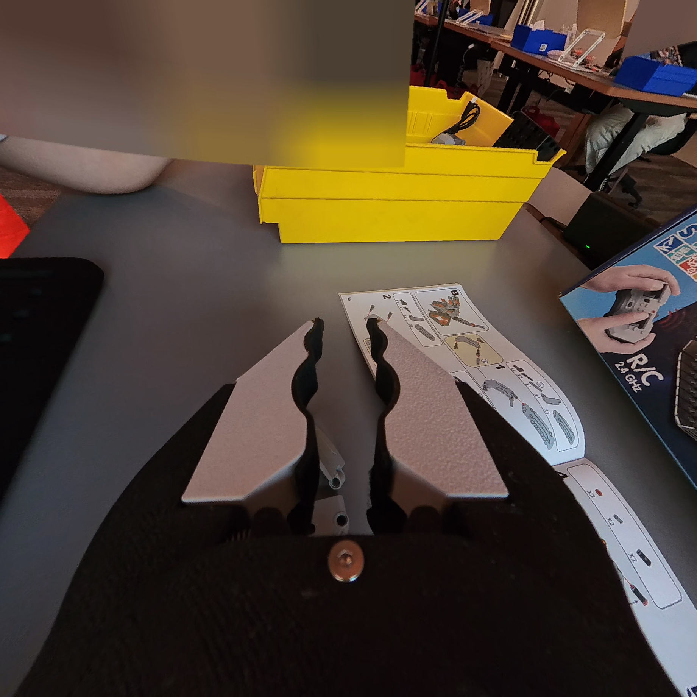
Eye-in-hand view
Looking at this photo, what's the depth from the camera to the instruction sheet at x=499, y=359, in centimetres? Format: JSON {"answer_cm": 23.3}
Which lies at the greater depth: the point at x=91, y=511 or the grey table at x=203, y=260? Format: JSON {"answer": "grey table at x=203, y=260"}
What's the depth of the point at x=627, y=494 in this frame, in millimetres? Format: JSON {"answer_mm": 188}
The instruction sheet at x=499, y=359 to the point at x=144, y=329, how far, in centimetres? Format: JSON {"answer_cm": 26.9}
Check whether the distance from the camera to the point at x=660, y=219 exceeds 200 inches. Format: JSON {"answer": false}
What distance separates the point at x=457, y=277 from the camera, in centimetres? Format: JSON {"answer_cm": 31.6}
